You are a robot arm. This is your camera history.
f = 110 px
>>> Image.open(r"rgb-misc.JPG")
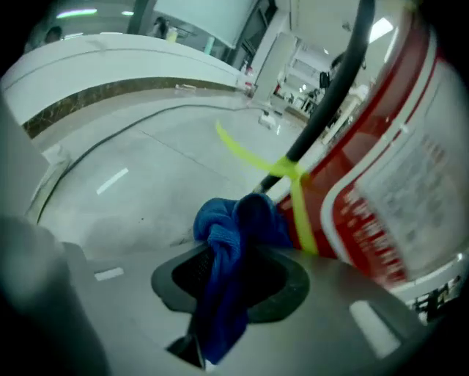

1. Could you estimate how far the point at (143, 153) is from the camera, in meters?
0.183 metres
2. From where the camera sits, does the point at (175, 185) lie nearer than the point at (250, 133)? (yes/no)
yes
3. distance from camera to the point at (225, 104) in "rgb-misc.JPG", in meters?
0.662 metres
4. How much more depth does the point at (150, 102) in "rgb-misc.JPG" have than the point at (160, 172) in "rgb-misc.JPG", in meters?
0.199 metres
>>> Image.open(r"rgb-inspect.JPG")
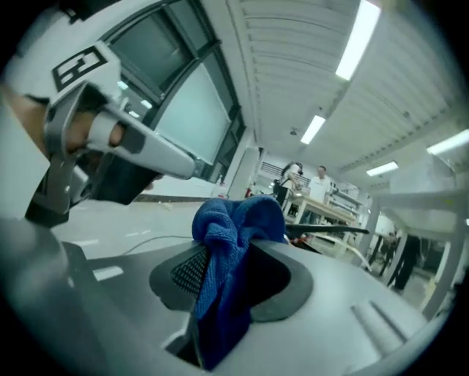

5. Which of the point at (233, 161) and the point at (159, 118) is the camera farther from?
the point at (233, 161)
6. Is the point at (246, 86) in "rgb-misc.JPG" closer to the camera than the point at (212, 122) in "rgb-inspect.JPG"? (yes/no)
yes
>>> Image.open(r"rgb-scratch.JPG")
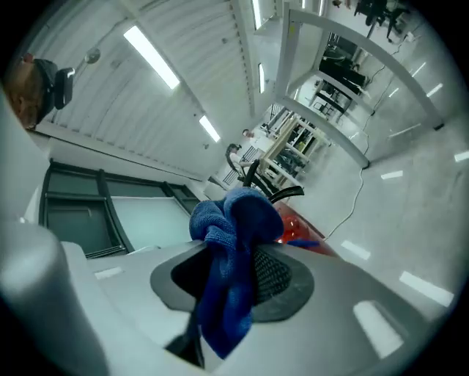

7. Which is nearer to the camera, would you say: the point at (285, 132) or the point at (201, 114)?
the point at (285, 132)
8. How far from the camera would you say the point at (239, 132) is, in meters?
4.614 metres
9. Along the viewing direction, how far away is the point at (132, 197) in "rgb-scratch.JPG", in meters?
1.602 metres
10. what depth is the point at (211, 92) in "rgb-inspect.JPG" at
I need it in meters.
1.620 metres
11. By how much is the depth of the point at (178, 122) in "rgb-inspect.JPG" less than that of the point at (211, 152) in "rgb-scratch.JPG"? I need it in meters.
2.826 metres
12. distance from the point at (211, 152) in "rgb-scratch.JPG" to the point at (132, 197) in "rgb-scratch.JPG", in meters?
3.139 metres
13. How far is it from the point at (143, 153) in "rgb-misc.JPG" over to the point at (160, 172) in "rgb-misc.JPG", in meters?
0.071 metres
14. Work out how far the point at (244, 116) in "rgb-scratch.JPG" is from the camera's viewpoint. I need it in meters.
4.002 metres
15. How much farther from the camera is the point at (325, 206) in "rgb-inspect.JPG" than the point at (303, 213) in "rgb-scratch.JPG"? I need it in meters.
0.310 metres
